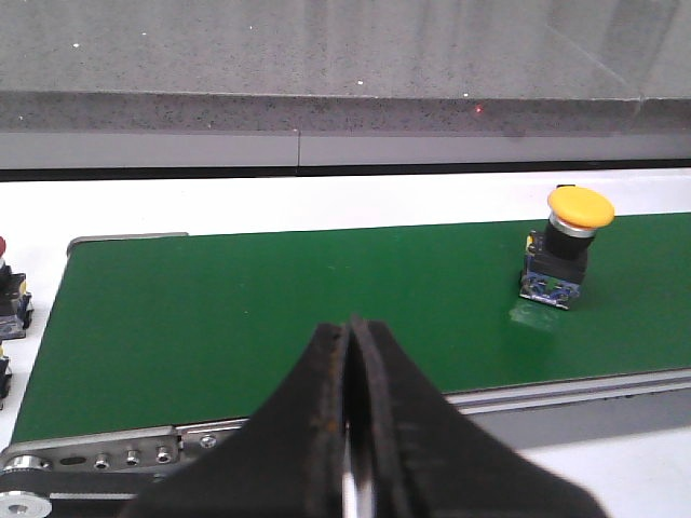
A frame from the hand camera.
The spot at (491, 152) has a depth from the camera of 60.9 centimeters.
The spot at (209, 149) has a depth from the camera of 55.7 centimeters.
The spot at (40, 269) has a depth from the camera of 44.1 centimeters.
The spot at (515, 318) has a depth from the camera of 35.2 centimeters.
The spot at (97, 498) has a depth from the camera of 25.5 centimeters.
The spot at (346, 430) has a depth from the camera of 9.8 centimeters.
